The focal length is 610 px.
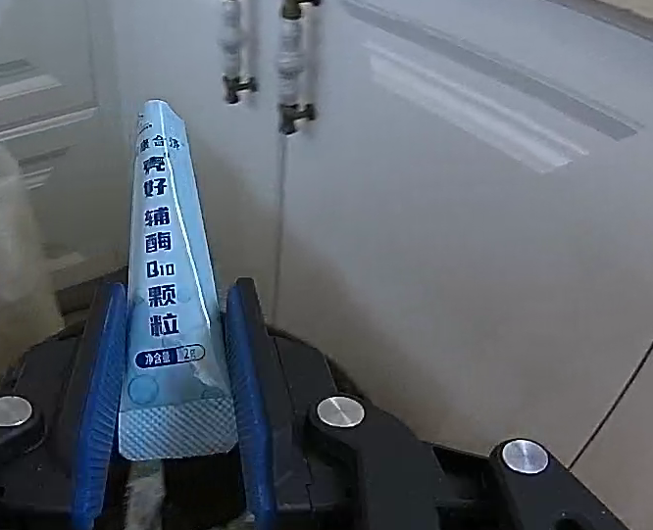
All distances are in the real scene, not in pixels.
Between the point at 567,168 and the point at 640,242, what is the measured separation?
0.058 m

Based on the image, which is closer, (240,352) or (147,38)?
(240,352)

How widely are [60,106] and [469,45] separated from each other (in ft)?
2.104

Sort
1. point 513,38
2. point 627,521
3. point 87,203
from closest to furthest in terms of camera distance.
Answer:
point 513,38, point 627,521, point 87,203

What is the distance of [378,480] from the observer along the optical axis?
74 millimetres

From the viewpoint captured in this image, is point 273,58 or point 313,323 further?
point 313,323

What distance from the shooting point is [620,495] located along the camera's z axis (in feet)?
1.119

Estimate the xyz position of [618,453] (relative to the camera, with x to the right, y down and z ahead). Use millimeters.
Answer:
(186, 122, 336)

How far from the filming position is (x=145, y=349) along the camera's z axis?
11.4 cm

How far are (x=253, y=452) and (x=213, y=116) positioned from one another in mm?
557

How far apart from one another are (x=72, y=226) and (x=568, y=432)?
790 millimetres

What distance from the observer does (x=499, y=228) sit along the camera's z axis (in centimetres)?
36.1

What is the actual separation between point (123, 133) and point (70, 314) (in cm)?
35.4

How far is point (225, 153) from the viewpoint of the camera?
0.605 meters

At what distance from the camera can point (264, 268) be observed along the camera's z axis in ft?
2.062

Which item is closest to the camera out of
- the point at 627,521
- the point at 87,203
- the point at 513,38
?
the point at 513,38

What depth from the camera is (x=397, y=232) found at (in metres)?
0.441

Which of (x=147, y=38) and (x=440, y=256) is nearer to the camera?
(x=440, y=256)

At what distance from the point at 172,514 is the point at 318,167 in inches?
12.64

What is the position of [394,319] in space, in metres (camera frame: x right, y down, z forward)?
(0.055, 0.044, 0.479)

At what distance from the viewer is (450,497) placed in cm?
7.8

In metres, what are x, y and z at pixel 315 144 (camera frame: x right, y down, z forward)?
(-0.008, -0.096, 0.480)

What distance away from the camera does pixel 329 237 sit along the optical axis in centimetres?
51.3
